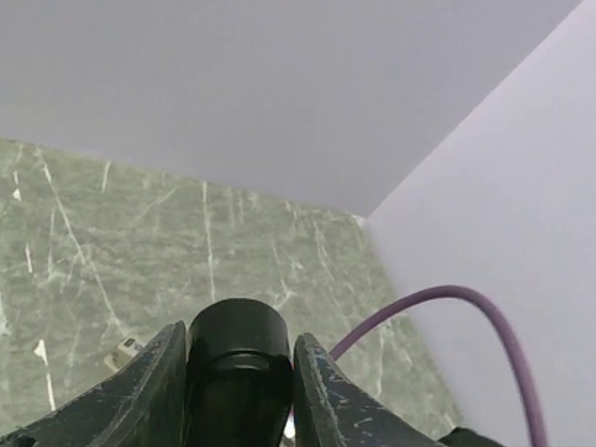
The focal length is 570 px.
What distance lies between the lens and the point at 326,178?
956mm

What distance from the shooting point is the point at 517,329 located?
840 millimetres

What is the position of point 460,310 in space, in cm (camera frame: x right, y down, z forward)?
(25.7, 13.9, 91.2)

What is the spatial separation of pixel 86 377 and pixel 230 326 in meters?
0.434

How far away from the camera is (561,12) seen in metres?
0.859

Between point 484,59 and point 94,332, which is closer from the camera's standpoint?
point 94,332

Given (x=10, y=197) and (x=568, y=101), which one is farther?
(x=568, y=101)

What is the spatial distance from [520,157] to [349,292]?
0.325 metres

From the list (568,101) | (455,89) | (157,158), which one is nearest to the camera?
(157,158)

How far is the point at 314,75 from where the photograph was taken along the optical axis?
0.774 m

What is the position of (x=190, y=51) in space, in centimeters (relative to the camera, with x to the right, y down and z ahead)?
(-12.5, -19.7, 67.3)

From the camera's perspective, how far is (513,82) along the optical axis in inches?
35.81

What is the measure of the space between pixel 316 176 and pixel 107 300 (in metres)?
0.448

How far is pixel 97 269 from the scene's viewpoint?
23.82 inches

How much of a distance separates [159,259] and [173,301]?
0.204ft

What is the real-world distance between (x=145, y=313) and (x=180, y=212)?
19.2 cm

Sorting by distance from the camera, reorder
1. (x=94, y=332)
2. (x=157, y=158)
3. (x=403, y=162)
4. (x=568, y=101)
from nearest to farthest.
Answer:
1. (x=94, y=332)
2. (x=157, y=158)
3. (x=568, y=101)
4. (x=403, y=162)

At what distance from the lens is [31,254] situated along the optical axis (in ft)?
1.857

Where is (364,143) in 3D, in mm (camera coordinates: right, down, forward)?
(103, -123, 922)

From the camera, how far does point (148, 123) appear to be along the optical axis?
2.387 ft

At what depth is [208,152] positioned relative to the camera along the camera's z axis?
2.644ft

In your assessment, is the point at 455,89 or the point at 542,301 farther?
the point at 455,89

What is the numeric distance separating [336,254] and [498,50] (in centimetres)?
38.5
